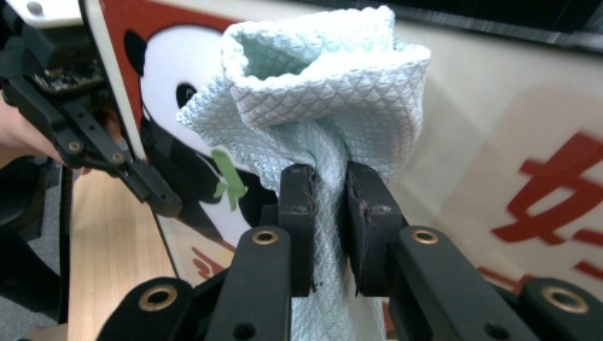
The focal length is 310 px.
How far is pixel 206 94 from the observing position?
0.089m

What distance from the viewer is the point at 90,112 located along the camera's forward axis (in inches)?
7.88

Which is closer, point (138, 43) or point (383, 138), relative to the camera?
point (383, 138)

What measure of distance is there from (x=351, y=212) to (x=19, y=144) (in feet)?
0.878

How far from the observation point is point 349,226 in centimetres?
8.7

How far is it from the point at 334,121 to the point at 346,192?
21 mm

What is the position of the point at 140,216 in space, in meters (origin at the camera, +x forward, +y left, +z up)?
(0.394, 0.205, -0.059)

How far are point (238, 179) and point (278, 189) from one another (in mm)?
50

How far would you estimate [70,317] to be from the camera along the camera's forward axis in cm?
33.4

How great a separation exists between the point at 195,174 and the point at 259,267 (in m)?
0.122

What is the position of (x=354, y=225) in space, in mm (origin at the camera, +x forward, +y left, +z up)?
(82, -14, -14)

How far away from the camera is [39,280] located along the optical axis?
40.8 cm

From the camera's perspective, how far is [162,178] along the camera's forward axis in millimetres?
189

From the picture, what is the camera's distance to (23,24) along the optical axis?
6.08 inches

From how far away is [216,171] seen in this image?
159 millimetres

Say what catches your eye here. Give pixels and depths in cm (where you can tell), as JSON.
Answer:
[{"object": "cloth", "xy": [320, 91], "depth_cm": 7.7}, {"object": "board", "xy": [498, 128]}]

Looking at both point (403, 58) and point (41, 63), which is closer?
point (403, 58)
